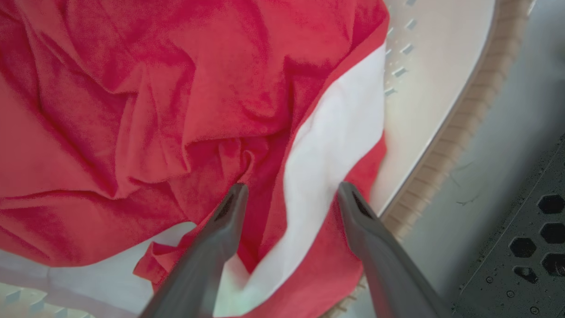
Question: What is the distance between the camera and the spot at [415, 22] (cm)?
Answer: 12 cm.

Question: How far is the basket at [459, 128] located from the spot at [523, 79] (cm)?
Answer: 31 cm or so.

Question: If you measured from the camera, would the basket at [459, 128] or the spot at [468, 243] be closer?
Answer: The basket at [459, 128], by the look of it.

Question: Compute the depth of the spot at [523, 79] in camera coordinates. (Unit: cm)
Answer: I'd estimate 27 cm.

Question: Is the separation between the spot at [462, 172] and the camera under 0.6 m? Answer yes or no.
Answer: yes

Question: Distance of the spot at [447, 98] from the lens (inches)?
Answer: The depth is 4 in.

